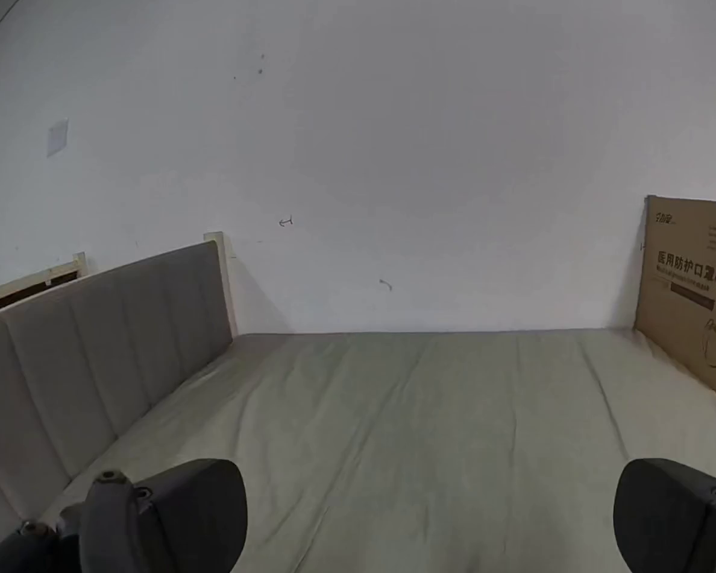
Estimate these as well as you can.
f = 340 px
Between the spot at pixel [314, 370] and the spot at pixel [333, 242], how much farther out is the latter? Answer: 20.8 centimeters
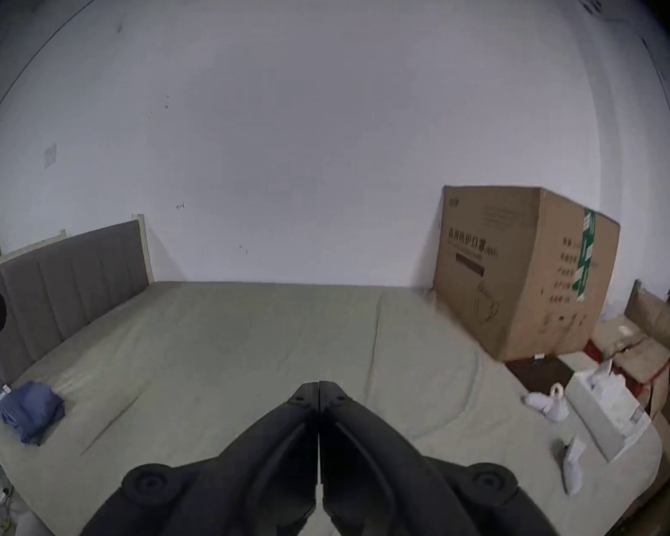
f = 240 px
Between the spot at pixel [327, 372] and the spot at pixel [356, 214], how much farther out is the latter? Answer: 51.2 centimeters
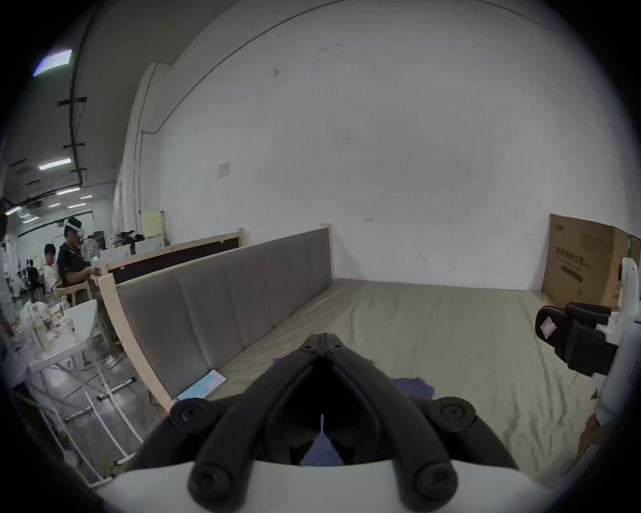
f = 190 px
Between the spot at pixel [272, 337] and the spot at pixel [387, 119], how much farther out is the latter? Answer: 22.6 centimeters
